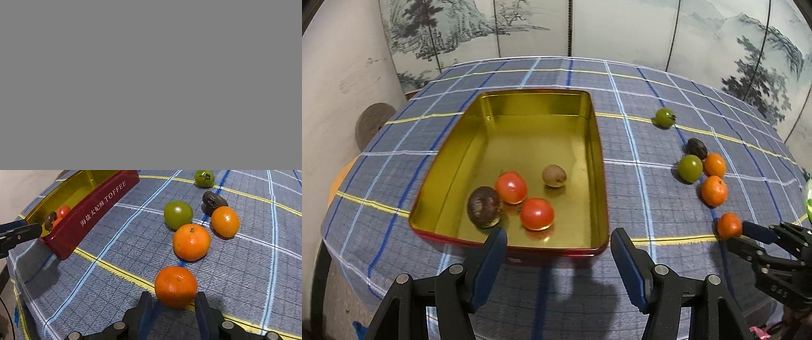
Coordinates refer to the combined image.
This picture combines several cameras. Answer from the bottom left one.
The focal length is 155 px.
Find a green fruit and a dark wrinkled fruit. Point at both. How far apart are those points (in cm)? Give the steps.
Green fruit: pixel (178, 214), depth ≈ 17.9 cm
Dark wrinkled fruit: pixel (213, 200), depth ≈ 18.9 cm
Offset across the image ≈ 5.3 cm
Depth offset = 18.9 - 17.9 = 1.0 cm
Distance = √(offset across the image² + depth offset²) = √(5.3² + 1.0²) = 5.4 cm
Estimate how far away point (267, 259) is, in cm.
16.1
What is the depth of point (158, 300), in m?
0.147
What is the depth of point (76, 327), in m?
0.130
